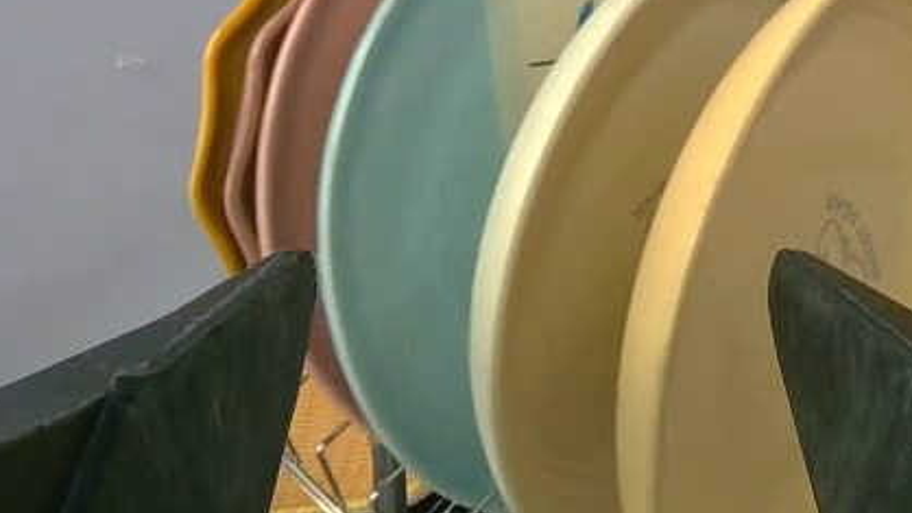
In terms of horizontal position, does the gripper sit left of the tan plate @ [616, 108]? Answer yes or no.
Yes.
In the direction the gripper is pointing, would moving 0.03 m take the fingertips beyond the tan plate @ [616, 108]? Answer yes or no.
No.
